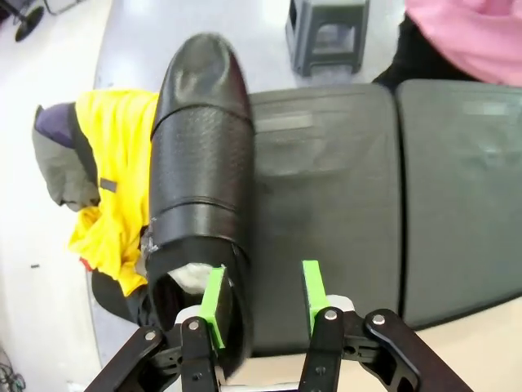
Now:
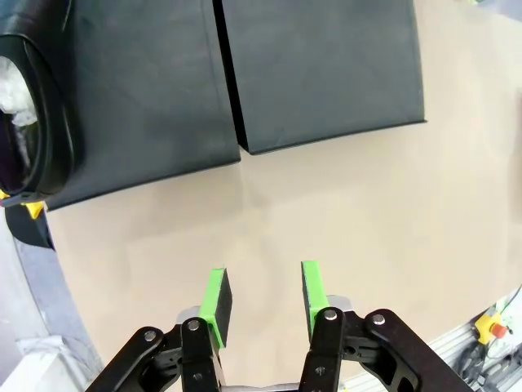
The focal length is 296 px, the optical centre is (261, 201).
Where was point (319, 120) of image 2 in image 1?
[462, 298]
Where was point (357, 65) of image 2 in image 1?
[499, 247]
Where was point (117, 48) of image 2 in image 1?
[301, 227]
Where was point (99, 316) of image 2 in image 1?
out of view
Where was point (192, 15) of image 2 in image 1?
[379, 204]
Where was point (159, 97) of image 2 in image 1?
[337, 280]
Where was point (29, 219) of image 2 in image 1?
[120, 295]
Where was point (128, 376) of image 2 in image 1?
on the gripper
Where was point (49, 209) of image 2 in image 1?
hidden
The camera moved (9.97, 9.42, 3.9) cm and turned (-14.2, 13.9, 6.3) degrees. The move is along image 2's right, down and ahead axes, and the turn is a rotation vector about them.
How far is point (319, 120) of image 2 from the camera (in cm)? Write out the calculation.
Same point in image 1: (462, 298)
Lens distortion: too large to triangulate
Estimated depth ~ 28.5 cm
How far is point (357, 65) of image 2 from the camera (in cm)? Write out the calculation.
Same point in image 1: (499, 247)
Lens distortion: too large to triangulate
Estimated depth ~ 27.0 cm
